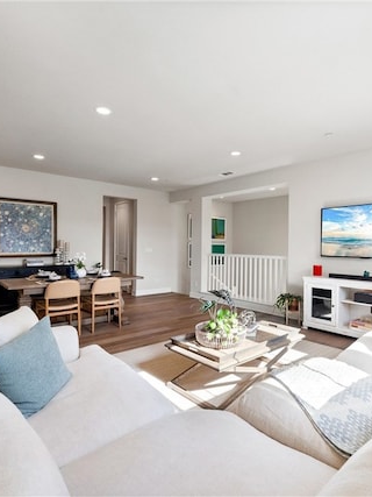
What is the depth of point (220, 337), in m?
2.324
